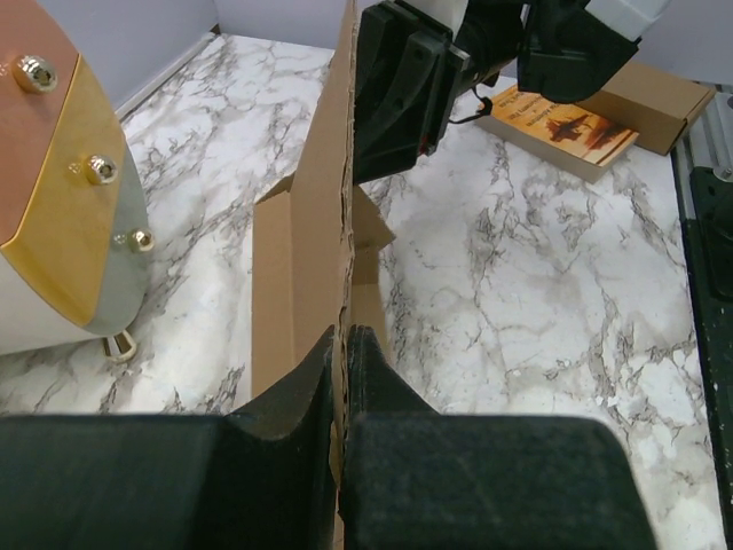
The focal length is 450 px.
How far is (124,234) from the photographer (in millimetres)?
378

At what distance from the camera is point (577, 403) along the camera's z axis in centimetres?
36.4

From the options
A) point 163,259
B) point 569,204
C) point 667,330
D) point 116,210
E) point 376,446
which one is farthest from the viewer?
point 569,204

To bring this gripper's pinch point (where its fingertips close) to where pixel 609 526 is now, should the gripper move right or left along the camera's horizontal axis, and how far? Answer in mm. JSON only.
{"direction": "right", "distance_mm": 23}

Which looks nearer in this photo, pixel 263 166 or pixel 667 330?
pixel 667 330

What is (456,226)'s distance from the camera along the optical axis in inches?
19.07

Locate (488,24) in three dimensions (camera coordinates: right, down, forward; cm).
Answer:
(8.6, -18.7, 32.5)

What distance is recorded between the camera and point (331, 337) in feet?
0.432

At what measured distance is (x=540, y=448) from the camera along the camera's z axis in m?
0.032

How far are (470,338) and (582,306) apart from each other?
116 millimetres

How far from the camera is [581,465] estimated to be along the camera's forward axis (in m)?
0.032

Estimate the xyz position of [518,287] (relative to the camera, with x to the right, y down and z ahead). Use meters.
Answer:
(0.143, 0.006, 0.435)

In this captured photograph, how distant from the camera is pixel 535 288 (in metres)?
0.434

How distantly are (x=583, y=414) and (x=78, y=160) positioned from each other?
0.428m

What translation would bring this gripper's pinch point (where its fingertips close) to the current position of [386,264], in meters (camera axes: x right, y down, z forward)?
(0.023, -0.035, 0.304)

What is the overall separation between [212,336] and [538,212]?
14.37 inches

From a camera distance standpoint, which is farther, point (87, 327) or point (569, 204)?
point (569, 204)

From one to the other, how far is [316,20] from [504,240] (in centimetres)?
52.3

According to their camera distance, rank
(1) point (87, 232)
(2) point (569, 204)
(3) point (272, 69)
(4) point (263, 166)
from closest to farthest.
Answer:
(1) point (87, 232)
(2) point (569, 204)
(4) point (263, 166)
(3) point (272, 69)

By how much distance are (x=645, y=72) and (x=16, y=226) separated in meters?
0.691

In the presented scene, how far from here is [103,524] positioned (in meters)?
0.029

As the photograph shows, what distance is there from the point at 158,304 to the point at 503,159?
1.389ft

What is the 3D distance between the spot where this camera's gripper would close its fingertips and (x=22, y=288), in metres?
0.218

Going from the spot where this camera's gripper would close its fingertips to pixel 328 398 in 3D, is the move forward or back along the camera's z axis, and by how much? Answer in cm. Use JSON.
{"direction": "back", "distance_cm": 5.7}

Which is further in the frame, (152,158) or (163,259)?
(152,158)

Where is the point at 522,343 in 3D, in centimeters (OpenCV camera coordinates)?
(13.5, 5.5, 39.8)

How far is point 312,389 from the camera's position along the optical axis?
0.091m
